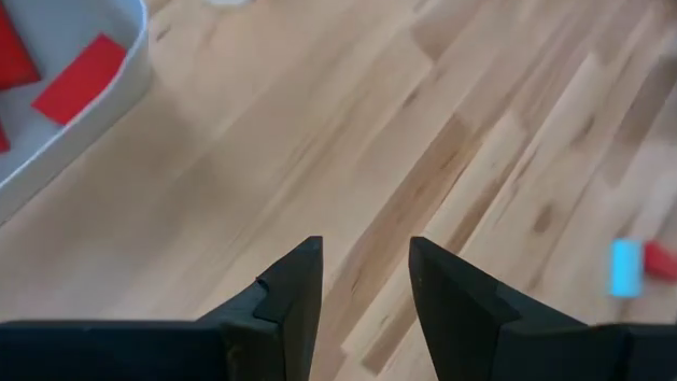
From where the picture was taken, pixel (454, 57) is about 32.3 cm away.
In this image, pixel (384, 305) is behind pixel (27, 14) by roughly 7.8 cm.
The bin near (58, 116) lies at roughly 20.3 cm from the camera.
